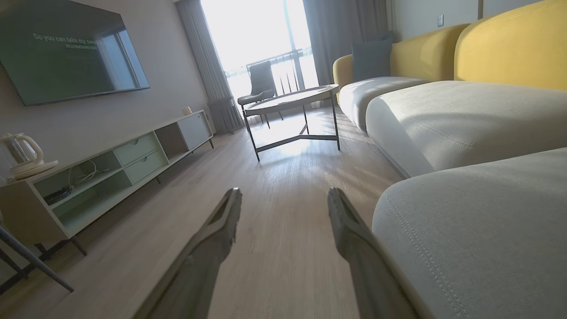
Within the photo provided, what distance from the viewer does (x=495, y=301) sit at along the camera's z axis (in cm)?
22.1

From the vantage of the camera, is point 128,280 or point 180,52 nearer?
point 128,280

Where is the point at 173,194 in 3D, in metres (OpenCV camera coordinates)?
(-0.867, 0.287, 1.722)

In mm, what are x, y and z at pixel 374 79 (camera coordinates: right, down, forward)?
(918, -793, 2181)

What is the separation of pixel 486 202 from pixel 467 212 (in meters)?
0.04

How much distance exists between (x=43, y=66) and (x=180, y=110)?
147.7cm

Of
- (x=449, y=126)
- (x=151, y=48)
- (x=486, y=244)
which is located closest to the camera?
(x=486, y=244)

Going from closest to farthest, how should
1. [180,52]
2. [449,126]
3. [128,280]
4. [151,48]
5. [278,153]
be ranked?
[449,126] < [128,280] < [278,153] < [151,48] < [180,52]

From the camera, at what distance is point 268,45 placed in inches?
138.12

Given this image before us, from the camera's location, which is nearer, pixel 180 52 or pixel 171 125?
pixel 171 125

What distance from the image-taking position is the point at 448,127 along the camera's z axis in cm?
67.0

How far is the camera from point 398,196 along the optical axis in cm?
43.8

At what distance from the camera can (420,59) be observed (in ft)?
5.79

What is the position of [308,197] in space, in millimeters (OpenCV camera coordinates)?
(133, 210, 1155)

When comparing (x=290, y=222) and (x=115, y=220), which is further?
(x=115, y=220)

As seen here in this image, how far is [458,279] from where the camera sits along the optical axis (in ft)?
0.85

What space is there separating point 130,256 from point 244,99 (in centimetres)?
240.7

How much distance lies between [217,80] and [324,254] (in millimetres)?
3402

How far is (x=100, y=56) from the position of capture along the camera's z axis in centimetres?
194.1

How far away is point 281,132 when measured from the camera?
255.3 cm

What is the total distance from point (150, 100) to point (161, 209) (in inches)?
61.26

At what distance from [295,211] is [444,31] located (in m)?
1.60

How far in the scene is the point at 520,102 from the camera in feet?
2.06
